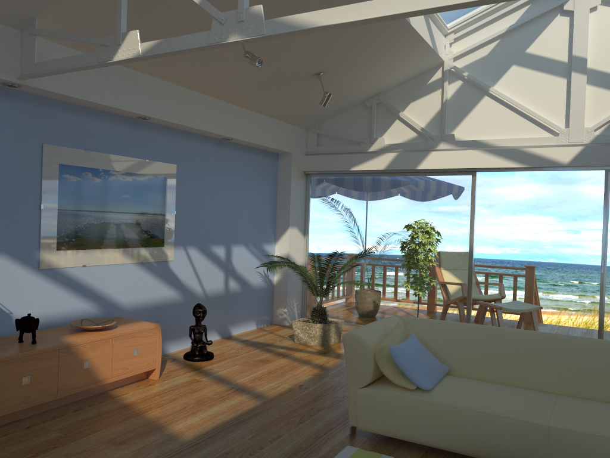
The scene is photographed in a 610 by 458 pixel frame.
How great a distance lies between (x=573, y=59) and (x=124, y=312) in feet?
16.7

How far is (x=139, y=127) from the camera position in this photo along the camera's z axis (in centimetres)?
475

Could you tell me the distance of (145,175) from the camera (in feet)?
15.8

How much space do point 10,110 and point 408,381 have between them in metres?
3.26

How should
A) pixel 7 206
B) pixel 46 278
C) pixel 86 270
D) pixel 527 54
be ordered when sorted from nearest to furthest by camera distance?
pixel 7 206
pixel 46 278
pixel 86 270
pixel 527 54

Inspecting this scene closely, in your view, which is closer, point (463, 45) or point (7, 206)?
point (7, 206)

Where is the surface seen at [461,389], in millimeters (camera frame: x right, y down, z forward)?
(940, 965, 3175)

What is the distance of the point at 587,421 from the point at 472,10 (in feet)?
15.1

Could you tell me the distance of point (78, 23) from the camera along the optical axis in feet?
12.0

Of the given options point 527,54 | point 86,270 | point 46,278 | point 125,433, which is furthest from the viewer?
point 527,54

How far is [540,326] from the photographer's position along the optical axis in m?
7.32

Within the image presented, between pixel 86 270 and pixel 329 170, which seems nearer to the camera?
pixel 86 270

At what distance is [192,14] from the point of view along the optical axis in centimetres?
392

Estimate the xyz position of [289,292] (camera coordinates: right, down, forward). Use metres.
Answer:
(-0.20, 0.81, 6.78)

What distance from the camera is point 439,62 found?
241 inches

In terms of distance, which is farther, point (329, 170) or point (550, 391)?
point (329, 170)

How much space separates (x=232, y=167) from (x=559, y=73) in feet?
12.0

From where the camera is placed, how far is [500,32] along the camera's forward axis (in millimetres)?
5813

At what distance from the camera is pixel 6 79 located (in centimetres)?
348

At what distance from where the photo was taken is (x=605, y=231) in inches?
209

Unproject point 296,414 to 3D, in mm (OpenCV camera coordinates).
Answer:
(-56, 1285, 3659)

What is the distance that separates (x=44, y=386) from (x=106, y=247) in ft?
4.44

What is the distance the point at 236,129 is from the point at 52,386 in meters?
3.18
